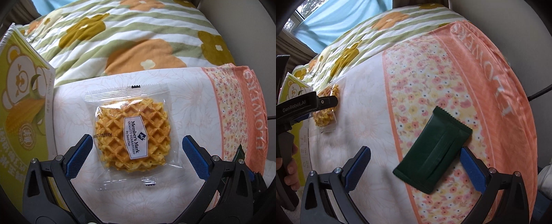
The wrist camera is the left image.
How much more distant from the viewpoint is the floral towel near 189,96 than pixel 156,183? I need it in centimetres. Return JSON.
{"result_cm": 3.0}
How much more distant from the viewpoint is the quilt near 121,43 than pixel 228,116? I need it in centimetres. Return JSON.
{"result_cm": 20.7}
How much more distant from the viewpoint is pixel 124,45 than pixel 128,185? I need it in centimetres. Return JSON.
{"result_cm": 24.3}
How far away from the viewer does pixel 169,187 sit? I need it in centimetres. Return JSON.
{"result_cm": 11.6}
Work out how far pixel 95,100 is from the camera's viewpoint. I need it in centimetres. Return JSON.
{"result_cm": 13.0}
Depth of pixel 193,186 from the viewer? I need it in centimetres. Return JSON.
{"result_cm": 11.8}
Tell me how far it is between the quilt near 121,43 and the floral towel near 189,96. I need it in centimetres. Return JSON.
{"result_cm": 34.3}
